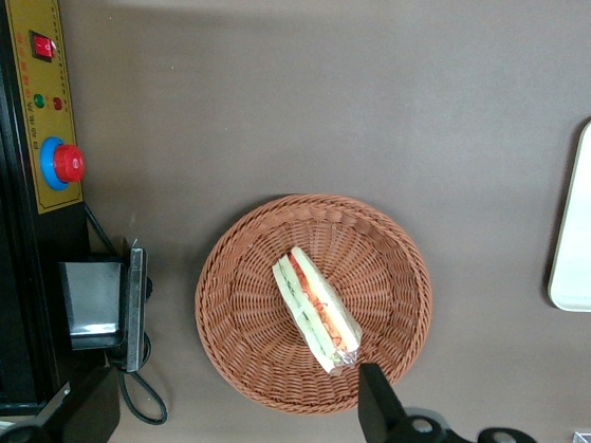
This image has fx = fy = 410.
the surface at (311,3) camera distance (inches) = 19
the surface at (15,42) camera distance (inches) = 15
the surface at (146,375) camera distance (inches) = 23
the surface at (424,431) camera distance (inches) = 4
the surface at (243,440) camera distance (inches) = 24
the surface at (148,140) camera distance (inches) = 20
